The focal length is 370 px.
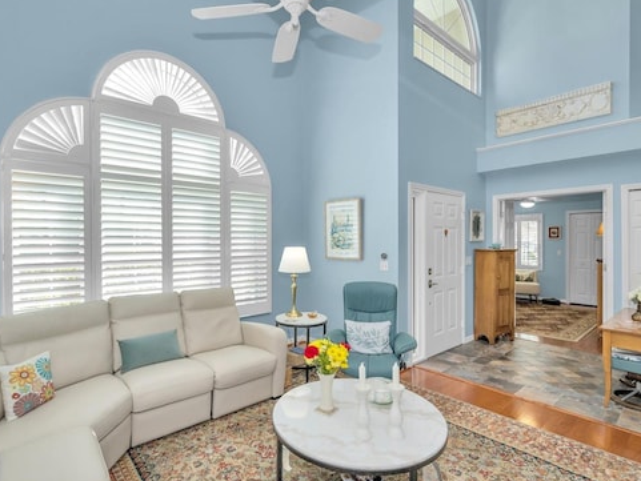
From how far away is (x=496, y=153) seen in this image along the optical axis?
543 cm

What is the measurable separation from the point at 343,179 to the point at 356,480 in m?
3.22

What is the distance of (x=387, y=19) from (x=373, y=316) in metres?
3.19

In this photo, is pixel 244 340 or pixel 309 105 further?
pixel 309 105

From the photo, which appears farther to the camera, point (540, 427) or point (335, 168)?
point (335, 168)

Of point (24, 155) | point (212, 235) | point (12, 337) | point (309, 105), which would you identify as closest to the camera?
point (12, 337)

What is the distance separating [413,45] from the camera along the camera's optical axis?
441 centimetres

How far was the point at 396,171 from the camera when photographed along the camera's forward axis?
4.06m

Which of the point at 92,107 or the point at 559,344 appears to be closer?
the point at 92,107

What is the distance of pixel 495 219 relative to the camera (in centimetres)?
573

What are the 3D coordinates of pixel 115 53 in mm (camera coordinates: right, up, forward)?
(-1889, 1705, 3361)

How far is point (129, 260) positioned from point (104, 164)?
90 centimetres

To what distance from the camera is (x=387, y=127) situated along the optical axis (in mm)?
4140

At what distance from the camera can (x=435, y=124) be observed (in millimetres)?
4647

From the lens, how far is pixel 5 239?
2757mm

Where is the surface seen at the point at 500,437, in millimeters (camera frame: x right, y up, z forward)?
(1286, -1423, 2713)

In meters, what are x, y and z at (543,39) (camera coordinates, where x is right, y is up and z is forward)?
(3.04, 2.75, 5.37)

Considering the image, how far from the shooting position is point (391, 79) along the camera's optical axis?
411cm

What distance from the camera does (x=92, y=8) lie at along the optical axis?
3223 mm

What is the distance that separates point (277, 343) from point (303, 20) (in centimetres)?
406

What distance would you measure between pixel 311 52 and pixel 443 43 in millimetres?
1714

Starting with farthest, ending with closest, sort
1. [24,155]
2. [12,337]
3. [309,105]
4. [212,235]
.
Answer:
[309,105] > [212,235] > [24,155] > [12,337]

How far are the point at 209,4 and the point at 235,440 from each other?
14.0ft
